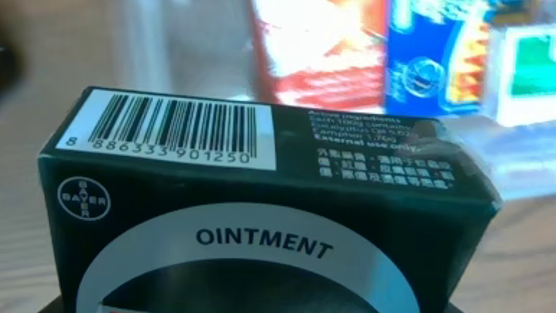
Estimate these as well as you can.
Q: Depth estimate for the point at (72, 140), please. (Unit: millimetres)
A: 61
Q: Which is closer to the camera if you compare the point at (124, 10) and the point at (536, 227)?
A: point at (124, 10)
Q: What's the distance between the point at (102, 303) and the point at (460, 243), in millimetres?
A: 52
Q: Check whether the point at (523, 182) lies at a greater depth than the point at (460, 243). Answer yes or no.
A: Yes.
Q: Check whether the distance from the camera to the point at (102, 303) is below 30 mm. Answer yes or no.
A: No.
Q: Between the point at (536, 227) and the point at (523, 182), how far is it, in millimetres?
A: 42
Q: Estimate the real-world distance between the point at (124, 10) and the point at (533, 134). (Unit: millimetres)
A: 278
